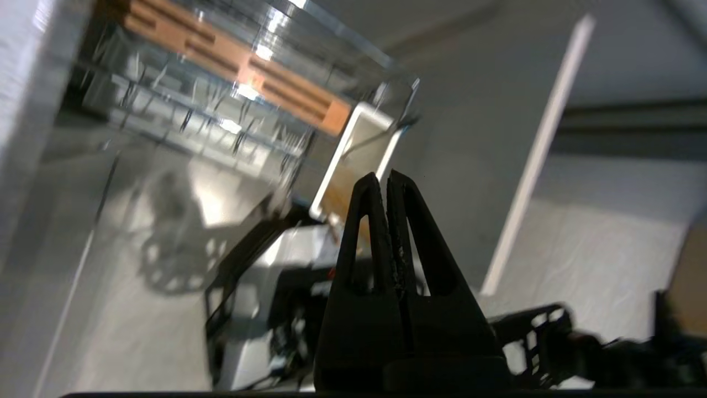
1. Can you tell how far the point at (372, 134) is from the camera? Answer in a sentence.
Seen from the camera, the point at (372, 134) lies at a depth of 52.0 centimetres.
